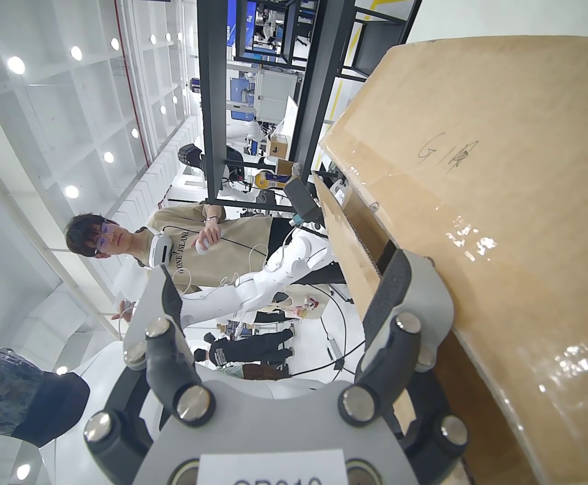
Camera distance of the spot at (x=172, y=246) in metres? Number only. 0.965
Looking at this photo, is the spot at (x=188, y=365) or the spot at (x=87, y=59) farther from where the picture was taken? spot at (x=87, y=59)
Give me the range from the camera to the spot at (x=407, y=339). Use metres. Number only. 0.069
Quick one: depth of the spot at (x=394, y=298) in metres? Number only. 0.081
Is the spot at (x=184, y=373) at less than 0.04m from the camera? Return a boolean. false
